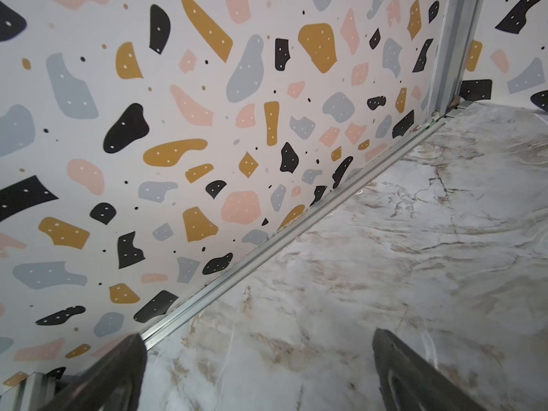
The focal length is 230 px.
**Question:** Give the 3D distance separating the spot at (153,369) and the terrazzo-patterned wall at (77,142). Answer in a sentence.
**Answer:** The distance separating the spot at (153,369) and the terrazzo-patterned wall at (77,142) is roughly 21.8 cm.

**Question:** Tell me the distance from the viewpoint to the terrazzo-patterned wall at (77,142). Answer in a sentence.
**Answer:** The range from the camera to the terrazzo-patterned wall at (77,142) is 19.3 cm.

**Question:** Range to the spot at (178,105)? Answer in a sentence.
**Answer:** The distance from the camera to the spot at (178,105) is 22.7 cm.

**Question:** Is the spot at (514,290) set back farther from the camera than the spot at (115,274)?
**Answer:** No.

